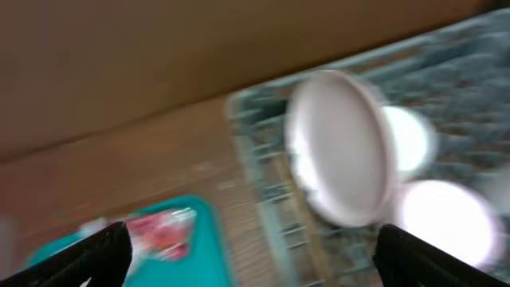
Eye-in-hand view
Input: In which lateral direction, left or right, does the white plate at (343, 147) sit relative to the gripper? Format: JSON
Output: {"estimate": "right"}
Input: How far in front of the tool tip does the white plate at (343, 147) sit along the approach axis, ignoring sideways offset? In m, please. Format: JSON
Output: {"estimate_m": 0.211}
